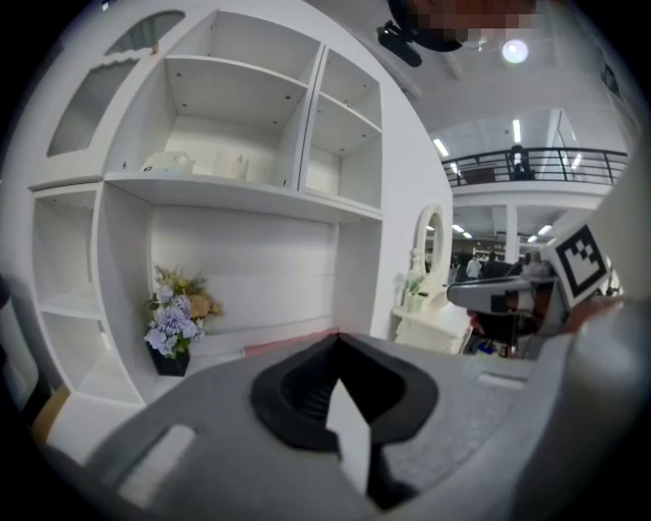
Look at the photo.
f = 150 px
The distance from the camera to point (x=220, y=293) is 17 in.
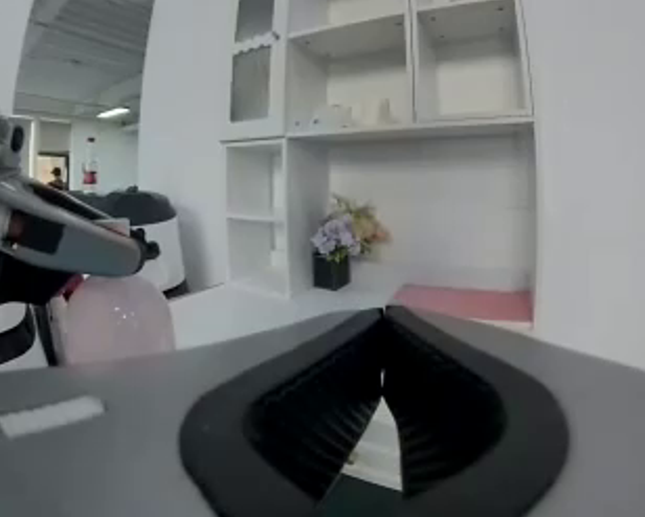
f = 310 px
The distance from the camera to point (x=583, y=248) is 28 in.
